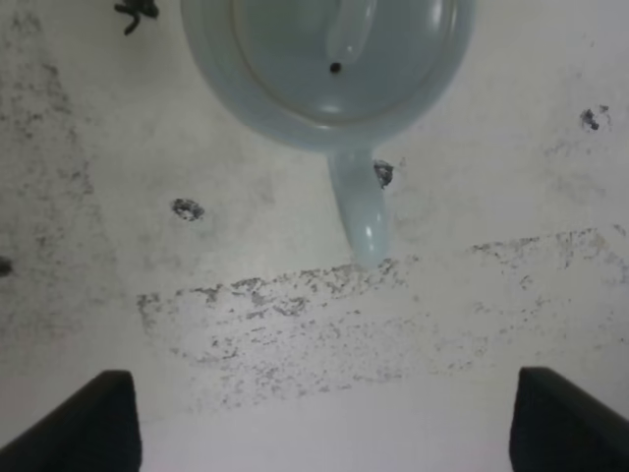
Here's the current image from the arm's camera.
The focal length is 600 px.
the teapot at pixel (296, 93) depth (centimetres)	13
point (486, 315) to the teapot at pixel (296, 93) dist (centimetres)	15
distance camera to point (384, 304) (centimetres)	24
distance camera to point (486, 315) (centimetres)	25
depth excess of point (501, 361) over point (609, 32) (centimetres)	5
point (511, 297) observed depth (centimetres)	25
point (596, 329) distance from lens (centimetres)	26
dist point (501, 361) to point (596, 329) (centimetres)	4
